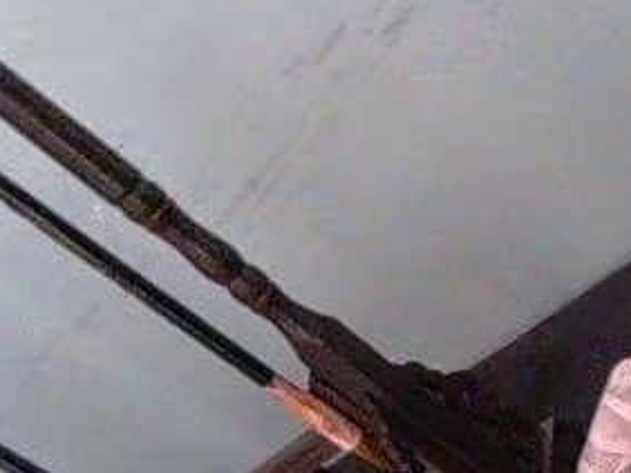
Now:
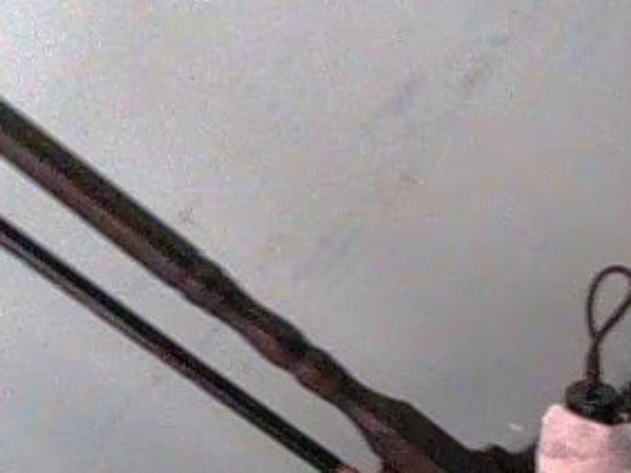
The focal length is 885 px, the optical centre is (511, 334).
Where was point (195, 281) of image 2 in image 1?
[138, 199]
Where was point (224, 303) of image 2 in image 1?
[165, 222]
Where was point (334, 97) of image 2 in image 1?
[259, 41]
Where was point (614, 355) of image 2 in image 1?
[522, 287]
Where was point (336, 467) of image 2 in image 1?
[269, 377]
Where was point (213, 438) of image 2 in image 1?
[137, 380]
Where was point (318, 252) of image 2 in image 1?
[243, 193]
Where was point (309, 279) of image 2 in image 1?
[234, 220]
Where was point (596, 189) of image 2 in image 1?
[508, 134]
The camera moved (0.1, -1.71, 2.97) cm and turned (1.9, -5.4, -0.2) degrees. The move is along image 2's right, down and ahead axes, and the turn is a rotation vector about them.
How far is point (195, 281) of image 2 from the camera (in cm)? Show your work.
Match in image 1: (138, 199)
Lens distortion: small
Without the rotation = (138, 199) rotated by (-1.9, 5.4, 0.2) degrees = (235, 232)
Parallax in y = 232 - 281 = -49 px
Pixels from centre = 232 - 334 = -102 px
Depth = (focal length · move down - pixels from centre · move ahead) / parallax = (885 · (-1.71) - (-102) · 2.97) / (-49) = (-1513.35 - (-302.94)) / (-49) = -1210.41 / (-49) = 24.7 cm
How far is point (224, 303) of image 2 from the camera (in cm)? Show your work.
Match in image 1: (165, 222)
Lens distortion: small
Without the rotation = (165, 222) rotated by (-1.9, 5.4, 0.2) degrees = (259, 254)
Parallax in y = 254 - 303 = -49 px
Pixels from centre = 254 - 334 = -80 px
Depth = (focal length · move down - pixels from centre · move ahead) / parallax = (885 · (-1.71) - (-80) · 2.97) / (-49) = (-1513.35 - (-237.6)) / (-49) = -1275.75 / (-49) = 26.0 cm
